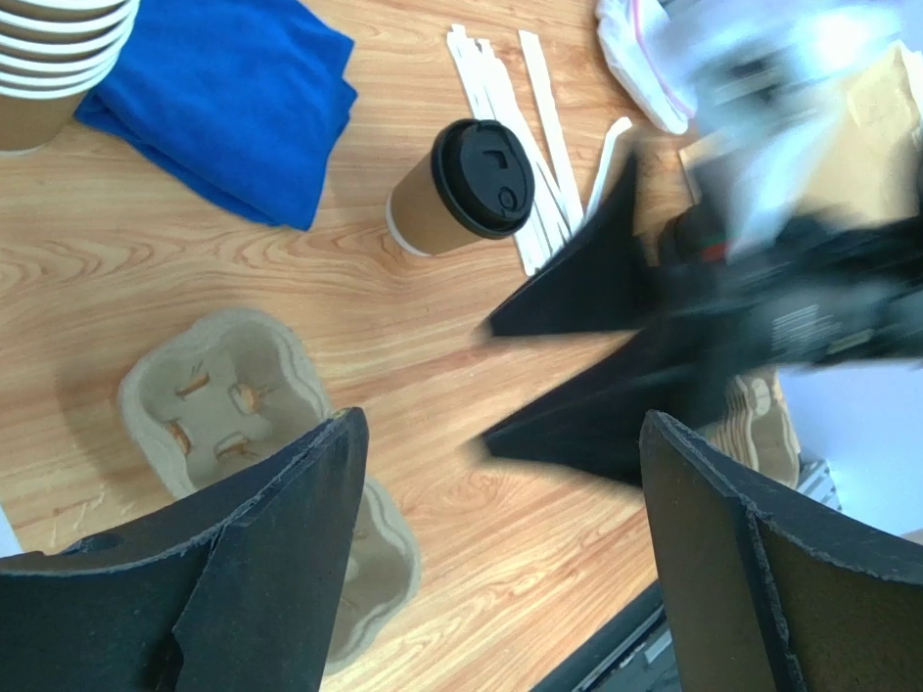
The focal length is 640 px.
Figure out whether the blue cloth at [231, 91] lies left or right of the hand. left
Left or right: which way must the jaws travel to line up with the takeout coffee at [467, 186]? left
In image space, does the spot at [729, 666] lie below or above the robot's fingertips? below
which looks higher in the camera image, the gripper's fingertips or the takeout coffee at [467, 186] the takeout coffee at [467, 186]
